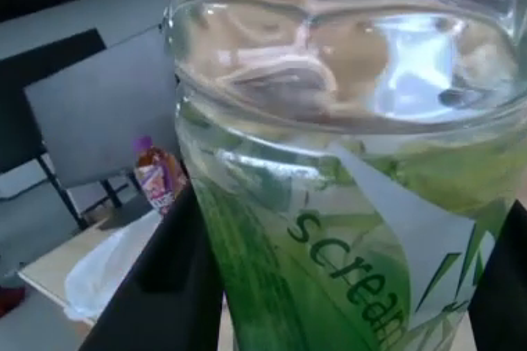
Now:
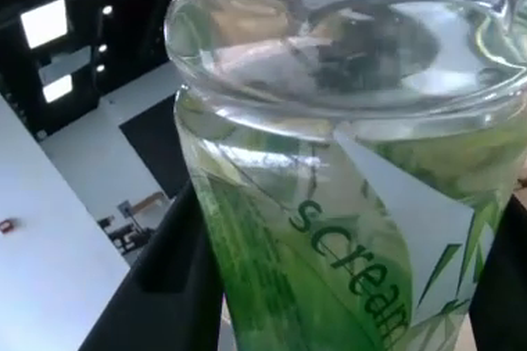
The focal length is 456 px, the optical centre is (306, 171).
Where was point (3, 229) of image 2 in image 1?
out of view
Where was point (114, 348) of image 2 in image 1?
on the gripper
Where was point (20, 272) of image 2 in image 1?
out of view
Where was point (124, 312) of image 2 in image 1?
on the gripper
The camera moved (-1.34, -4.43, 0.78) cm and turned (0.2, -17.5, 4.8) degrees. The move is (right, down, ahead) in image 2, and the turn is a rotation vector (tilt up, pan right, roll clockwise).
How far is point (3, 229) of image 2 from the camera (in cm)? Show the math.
Same point in image 1: out of view, so can't triangulate
Depth by eye ≈ 322.8 cm
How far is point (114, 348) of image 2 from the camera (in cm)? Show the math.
Same point in image 1: it moves with the camera, so can't triangulate
Depth by eye ≈ 7.1 cm
